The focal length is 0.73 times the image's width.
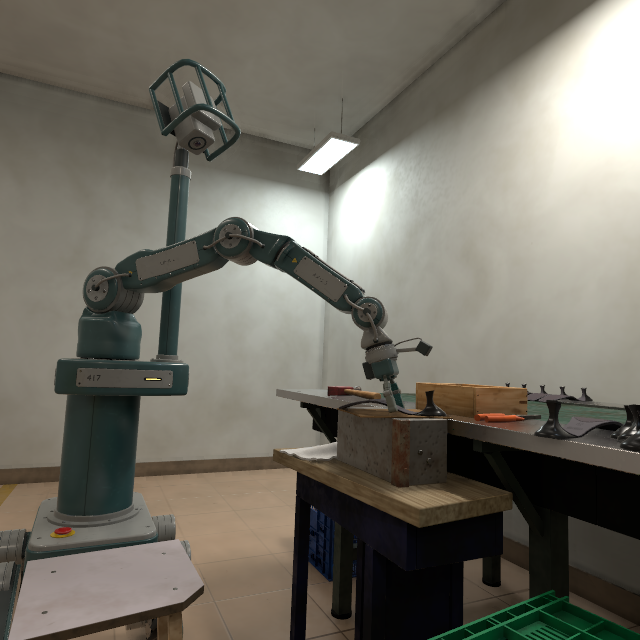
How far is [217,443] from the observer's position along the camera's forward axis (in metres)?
3.649

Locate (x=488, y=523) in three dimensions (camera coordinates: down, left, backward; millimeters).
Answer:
(358, -297, -831)

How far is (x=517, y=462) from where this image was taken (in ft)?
3.151

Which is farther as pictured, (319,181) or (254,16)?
(319,181)

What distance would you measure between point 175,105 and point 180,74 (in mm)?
2140

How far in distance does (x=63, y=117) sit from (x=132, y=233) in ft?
3.025

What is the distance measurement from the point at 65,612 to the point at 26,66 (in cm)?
361.3

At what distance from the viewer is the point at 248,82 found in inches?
126.79

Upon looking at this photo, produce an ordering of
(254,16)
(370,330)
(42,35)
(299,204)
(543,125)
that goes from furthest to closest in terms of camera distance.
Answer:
1. (299,204)
2. (42,35)
3. (254,16)
4. (543,125)
5. (370,330)

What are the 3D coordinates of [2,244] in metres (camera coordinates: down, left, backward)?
(-0.504, 2.119, -3.147)

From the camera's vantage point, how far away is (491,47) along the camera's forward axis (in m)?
2.491

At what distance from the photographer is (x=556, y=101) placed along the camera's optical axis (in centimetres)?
209.2

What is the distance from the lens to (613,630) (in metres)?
0.565

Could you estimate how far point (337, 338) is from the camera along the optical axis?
3.857m

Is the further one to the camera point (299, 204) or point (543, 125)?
point (299, 204)

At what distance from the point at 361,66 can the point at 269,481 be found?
9.444ft

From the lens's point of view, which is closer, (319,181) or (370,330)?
(370,330)

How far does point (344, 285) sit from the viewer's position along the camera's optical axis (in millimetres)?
999

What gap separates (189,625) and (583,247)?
78.84 inches

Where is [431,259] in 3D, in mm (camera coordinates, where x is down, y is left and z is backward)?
(-361, -666, -2815)

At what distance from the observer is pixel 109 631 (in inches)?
57.45

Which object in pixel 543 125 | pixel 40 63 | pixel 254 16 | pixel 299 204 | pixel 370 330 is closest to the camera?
pixel 370 330

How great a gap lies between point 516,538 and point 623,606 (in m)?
0.486
